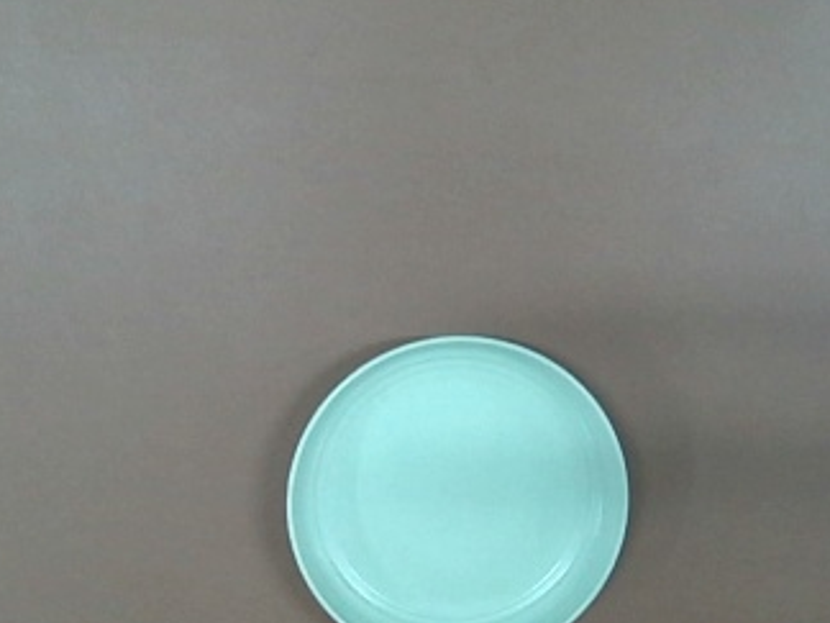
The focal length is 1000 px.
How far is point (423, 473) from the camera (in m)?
0.596
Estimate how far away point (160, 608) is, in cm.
60.0
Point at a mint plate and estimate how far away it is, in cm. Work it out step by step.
Pixel: (457, 503)
Edges: (288, 502), (628, 502)
Size in pixels = 628 - 288 = 340 px
Real size ≈ 19.9 cm
Distance = focal length · real size / size in pixels = 1000 · 19.9 / 340 = 58.5 cm
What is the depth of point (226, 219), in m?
0.563
